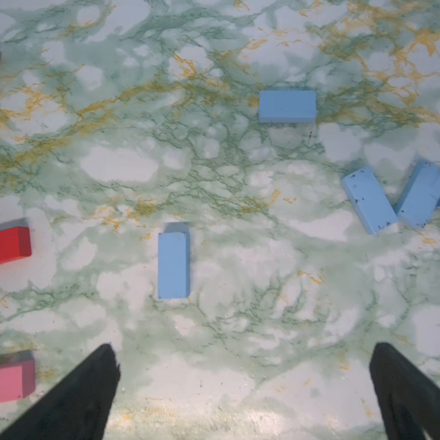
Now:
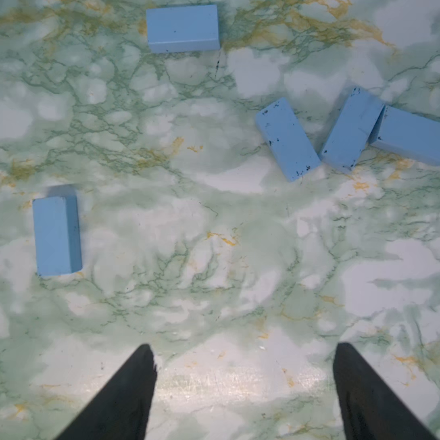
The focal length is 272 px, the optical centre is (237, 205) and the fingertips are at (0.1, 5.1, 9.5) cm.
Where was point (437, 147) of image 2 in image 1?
out of view
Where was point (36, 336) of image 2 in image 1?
[145, 351]
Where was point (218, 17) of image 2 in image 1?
[316, 100]
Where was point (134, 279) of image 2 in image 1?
[233, 307]
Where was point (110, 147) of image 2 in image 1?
[219, 194]
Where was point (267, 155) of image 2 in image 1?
[349, 209]
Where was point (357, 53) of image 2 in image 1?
[423, 133]
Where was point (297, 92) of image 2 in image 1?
[375, 160]
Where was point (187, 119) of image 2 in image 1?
[284, 175]
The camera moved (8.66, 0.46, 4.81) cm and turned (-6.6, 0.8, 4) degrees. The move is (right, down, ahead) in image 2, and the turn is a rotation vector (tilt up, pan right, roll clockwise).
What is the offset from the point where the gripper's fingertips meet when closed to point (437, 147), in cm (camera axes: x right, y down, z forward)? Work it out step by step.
Same point in image 1: out of view, so can't triangulate
Estimated depth ~ 22.3 cm
Right of the camera ~ 16.4 cm
Down from the camera ~ -4.4 cm
From the fingertips = (right, down, depth) - fingertips = (16.4, -4.4, 22.3) - (0.1, 5.1, 9.5) = (16.3, -9.5, 12.8) cm
Between the fingers? no
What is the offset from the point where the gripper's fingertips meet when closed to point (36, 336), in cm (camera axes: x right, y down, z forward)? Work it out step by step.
Same point in image 1: (145, 351)
Lens distortion: small
Without the rotation = (145, 351) rotated by (6.6, -0.8, -4) degrees = (155, 319)
Shift in x = 155 - 36 = 119 px
Pixels from centre = 155 - 237 = -82 px
Depth = (focal length * move right - pixels from centre * move ahead) / shift = (272 * 8.66 - (-82) * 4.81) / 119 = (2355.52 - (-394.42)) / 119 = 2749.94 / 119 = 23.1 cm
Right of the camera ~ -17.3 cm
Down from the camera ~ 10.5 cm
From the fingertips = (right, down, depth) - fingertips = (-17.3, 10.5, 23.1) - (0.1, 5.1, 9.5) = (-17.4, 5.4, 13.6) cm
Between the fingers? no
